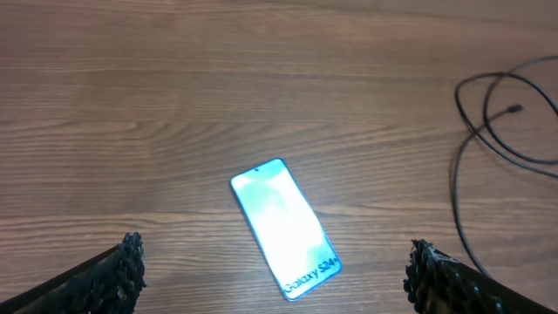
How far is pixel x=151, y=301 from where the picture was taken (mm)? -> 292 mm
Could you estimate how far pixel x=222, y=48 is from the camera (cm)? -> 44.7 cm
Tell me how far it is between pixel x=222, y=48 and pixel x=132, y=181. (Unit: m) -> 0.244 m
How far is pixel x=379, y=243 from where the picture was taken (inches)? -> 13.8 in
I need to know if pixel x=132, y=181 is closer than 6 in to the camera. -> no
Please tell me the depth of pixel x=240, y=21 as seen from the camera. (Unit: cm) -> 47.7 cm
